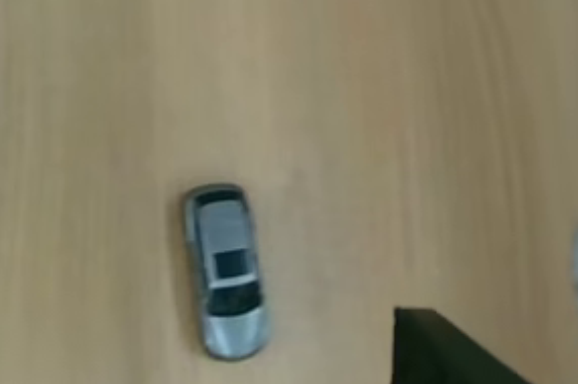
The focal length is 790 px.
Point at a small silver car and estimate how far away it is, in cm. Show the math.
Pixel: (229, 306)
Edges: (211, 184), (240, 358)
Size in pixels = √((240 - 211)² + (358 - 184)²) = 176 px
True size ≈ 6.7 cm
Depth = focal length × true size / size in pixels = 790 × 6.7 / 176 = 30.1 cm
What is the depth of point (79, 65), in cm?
31.8
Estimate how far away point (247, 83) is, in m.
0.341
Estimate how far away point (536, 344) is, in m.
0.358
